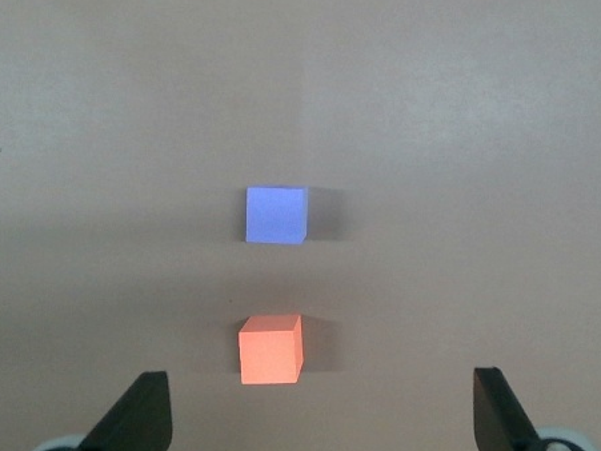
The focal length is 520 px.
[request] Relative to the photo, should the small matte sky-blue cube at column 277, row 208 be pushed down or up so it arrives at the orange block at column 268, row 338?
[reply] Down.
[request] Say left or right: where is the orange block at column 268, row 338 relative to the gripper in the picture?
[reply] Left.
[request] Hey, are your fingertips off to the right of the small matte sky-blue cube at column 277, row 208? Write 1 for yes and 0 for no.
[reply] 1
